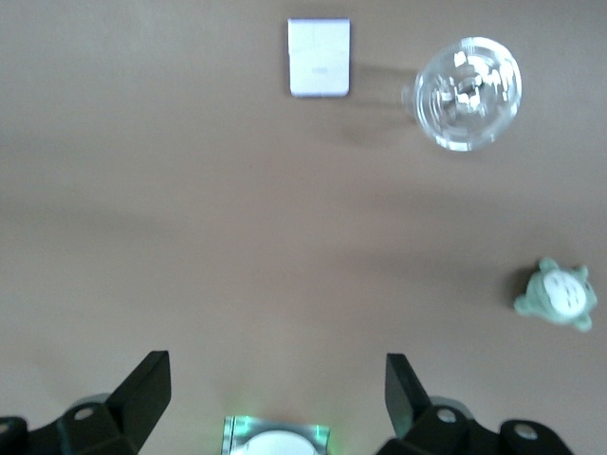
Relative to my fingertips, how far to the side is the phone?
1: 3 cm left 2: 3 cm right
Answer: 2
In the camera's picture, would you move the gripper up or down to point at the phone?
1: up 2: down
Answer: 1
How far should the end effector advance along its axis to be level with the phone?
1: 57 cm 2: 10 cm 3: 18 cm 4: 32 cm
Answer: 4
